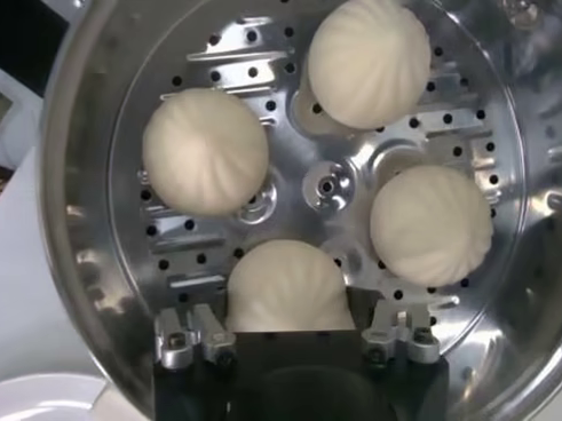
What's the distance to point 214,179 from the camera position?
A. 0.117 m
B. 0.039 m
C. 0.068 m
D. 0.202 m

D

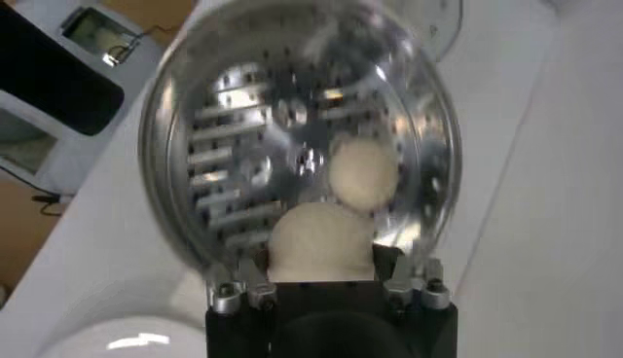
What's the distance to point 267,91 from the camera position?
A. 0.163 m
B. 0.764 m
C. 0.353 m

C

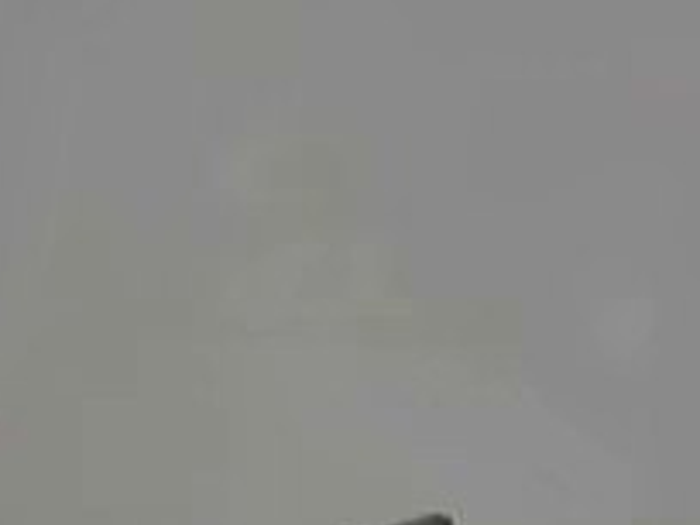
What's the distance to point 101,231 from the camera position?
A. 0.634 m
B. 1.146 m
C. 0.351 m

A

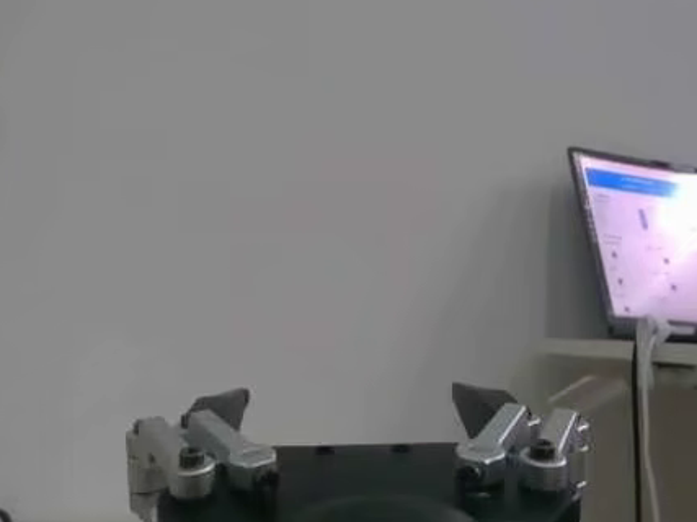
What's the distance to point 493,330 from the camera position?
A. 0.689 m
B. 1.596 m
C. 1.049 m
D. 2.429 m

A

